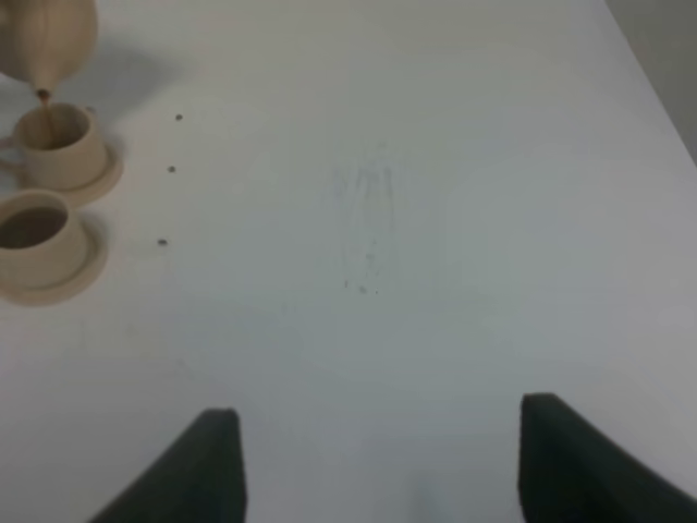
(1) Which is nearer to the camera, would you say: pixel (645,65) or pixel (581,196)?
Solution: pixel (581,196)
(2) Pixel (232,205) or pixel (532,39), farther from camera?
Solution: pixel (532,39)
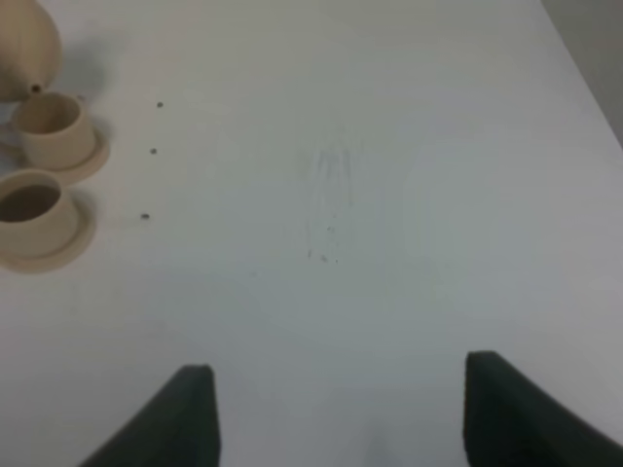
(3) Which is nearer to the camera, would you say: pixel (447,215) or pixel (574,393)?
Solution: pixel (574,393)
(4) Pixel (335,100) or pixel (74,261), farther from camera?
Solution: pixel (335,100)
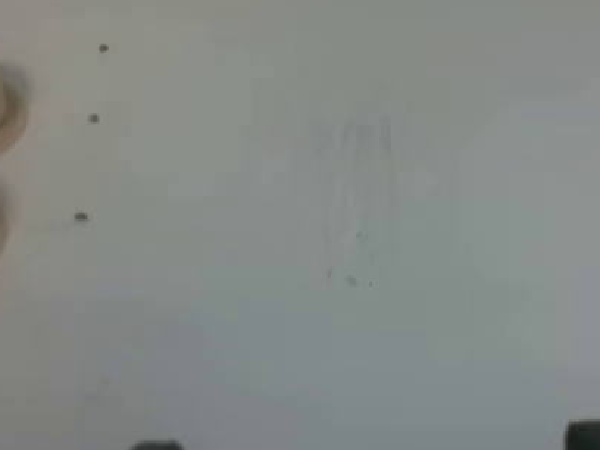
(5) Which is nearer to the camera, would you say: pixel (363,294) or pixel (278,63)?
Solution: pixel (363,294)
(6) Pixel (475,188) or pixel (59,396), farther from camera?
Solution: pixel (475,188)
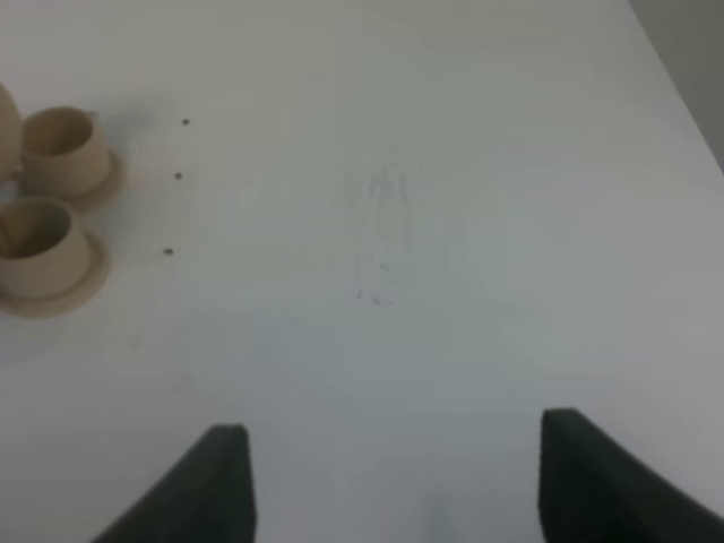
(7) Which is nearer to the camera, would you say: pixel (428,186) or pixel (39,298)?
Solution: pixel (39,298)
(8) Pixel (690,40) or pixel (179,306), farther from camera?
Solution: pixel (690,40)
